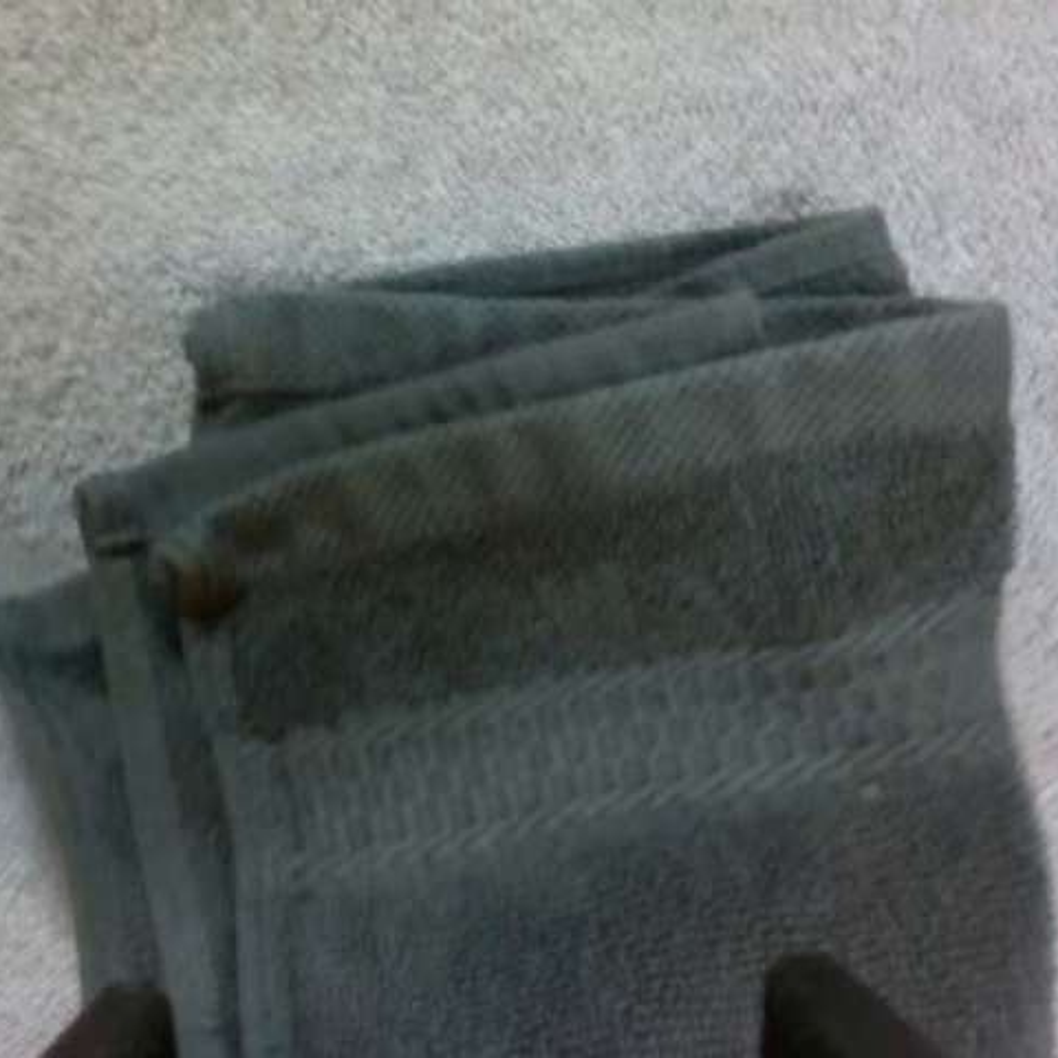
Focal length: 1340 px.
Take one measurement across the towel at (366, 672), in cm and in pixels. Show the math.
Physical size ≈ 18.6 cm
Opposite edges: (4, 697), (994, 629)
Apparent size = √((994 - 4)² + (697 - 629)²) = 992 px
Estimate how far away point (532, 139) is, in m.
0.238
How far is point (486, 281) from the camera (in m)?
0.243
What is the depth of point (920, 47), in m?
0.232
